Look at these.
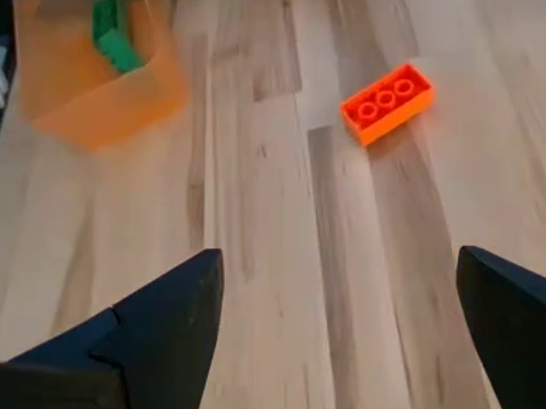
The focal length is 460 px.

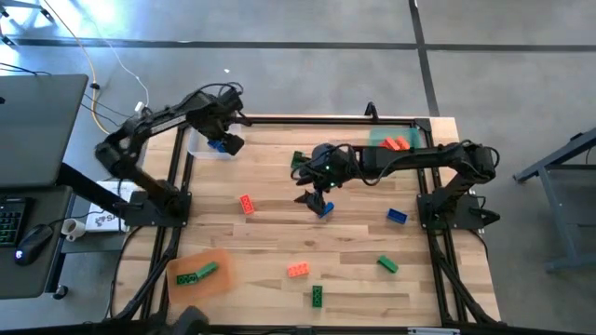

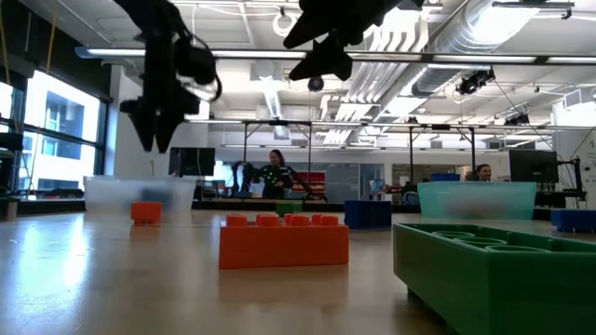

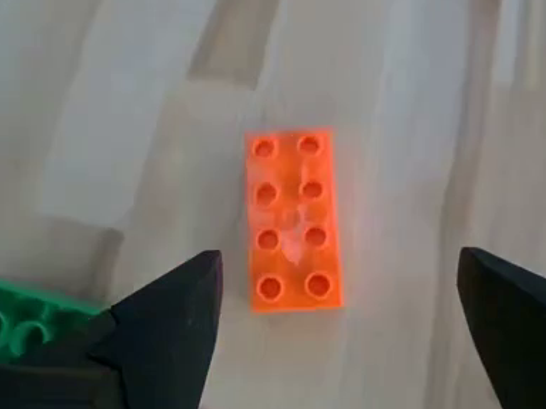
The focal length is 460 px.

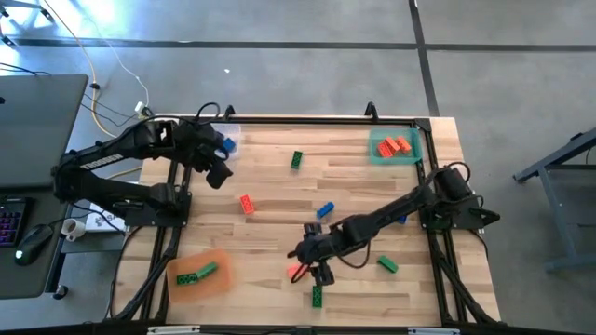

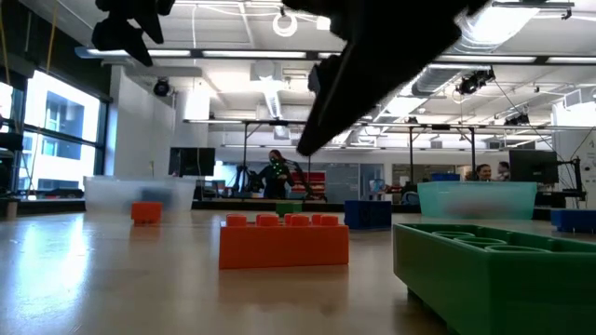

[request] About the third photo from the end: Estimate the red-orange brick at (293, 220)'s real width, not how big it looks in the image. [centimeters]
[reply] 3.2 cm
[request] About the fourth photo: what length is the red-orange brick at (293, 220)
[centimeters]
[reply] 6.2 cm
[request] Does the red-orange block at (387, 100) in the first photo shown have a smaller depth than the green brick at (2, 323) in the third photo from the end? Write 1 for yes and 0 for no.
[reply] 0
